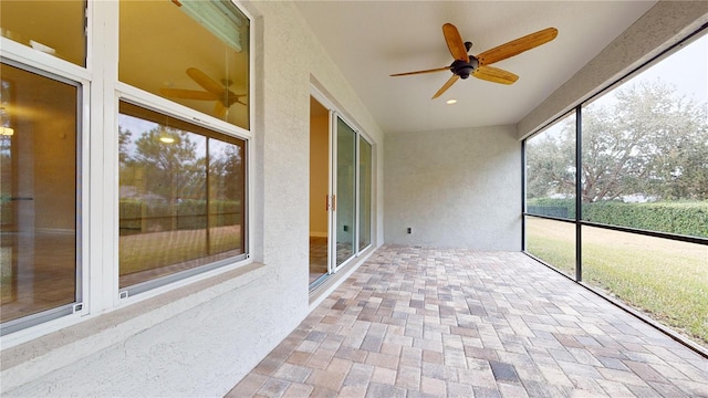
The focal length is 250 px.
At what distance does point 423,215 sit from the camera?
241 inches

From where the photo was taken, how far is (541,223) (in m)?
4.85

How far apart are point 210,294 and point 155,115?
93 cm

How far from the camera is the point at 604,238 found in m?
3.17

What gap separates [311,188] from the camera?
261 inches

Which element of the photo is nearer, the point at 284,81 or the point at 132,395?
the point at 132,395

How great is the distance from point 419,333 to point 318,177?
16.2ft

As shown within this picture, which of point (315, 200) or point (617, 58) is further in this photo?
point (315, 200)

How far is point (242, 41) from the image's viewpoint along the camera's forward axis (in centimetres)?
179

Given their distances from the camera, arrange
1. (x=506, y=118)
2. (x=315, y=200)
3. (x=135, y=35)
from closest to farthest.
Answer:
(x=135, y=35)
(x=506, y=118)
(x=315, y=200)

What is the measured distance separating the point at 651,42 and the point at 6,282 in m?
4.30

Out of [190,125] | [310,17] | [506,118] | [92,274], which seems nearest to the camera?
[92,274]

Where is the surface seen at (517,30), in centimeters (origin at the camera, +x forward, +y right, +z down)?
(247, 159, -164)

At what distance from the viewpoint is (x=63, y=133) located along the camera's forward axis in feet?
3.05

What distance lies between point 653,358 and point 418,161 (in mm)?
4800

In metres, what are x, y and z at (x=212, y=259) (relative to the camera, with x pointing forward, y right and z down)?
(1.56, -0.87, 0.37)

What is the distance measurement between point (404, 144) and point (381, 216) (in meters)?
1.86

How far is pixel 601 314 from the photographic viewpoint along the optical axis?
2572mm

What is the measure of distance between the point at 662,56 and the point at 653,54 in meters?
0.08

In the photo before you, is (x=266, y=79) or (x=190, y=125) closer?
(x=190, y=125)

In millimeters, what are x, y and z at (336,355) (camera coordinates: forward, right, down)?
(1857, -125, 1143)

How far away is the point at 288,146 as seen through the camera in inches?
83.3

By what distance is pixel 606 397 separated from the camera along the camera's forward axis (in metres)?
1.50
